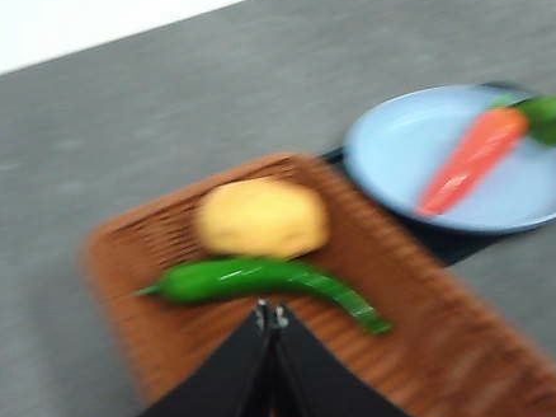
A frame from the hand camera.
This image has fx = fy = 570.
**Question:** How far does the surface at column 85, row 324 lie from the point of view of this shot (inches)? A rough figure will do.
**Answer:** 17

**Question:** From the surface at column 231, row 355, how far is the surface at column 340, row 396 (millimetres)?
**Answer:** 23

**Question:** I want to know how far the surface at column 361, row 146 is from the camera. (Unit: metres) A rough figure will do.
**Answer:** 0.54

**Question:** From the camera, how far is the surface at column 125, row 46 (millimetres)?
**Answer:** 771

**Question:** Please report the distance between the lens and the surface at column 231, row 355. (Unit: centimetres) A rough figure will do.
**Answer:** 10

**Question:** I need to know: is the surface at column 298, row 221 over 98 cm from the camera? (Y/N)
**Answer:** N

